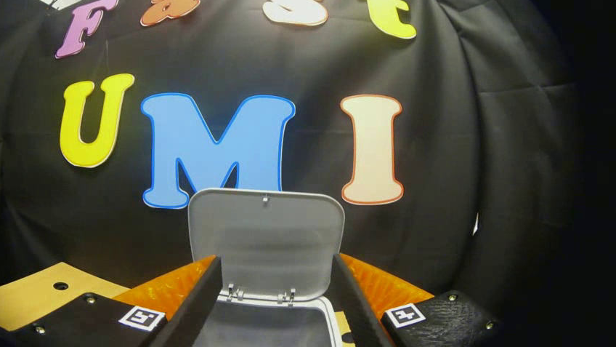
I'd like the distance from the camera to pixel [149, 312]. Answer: 5.9cm.
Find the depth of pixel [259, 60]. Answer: 48.9cm.
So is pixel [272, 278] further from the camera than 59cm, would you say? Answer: No.
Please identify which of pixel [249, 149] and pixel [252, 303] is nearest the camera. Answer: Pixel [252, 303].
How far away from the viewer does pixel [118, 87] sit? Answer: 40.9cm.
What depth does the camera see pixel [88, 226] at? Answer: 40.9cm.
